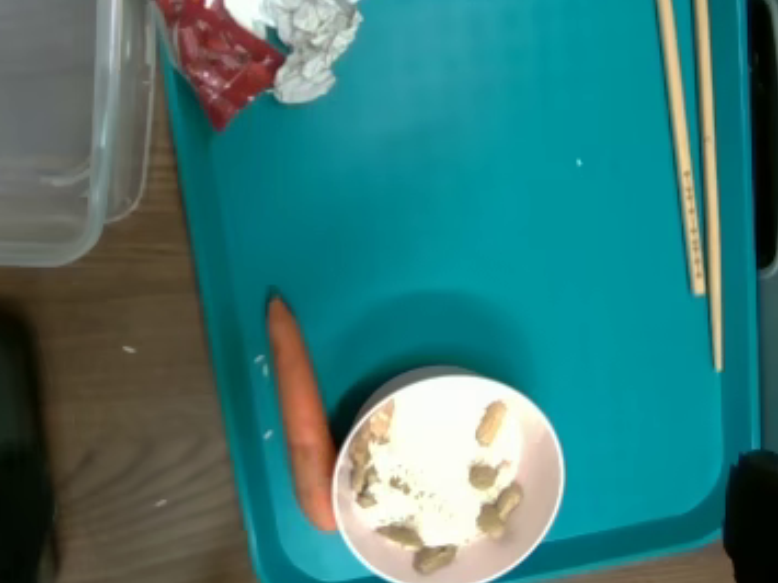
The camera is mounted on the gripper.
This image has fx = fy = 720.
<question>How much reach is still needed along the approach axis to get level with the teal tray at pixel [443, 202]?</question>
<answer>28.0 centimetres</answer>
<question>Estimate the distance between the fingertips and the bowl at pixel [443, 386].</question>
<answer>30.1 centimetres</answer>
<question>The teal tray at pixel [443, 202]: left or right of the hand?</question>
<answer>Right</answer>
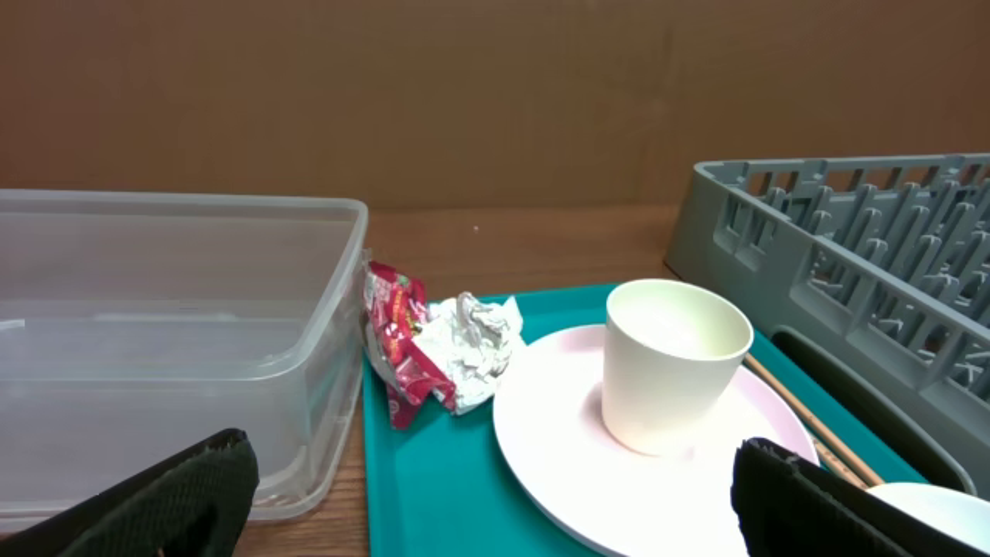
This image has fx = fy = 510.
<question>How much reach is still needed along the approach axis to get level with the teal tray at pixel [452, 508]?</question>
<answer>11.4 centimetres</answer>
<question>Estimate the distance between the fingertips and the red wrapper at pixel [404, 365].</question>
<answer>22.2 centimetres</answer>
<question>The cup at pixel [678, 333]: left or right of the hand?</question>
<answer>Right</answer>
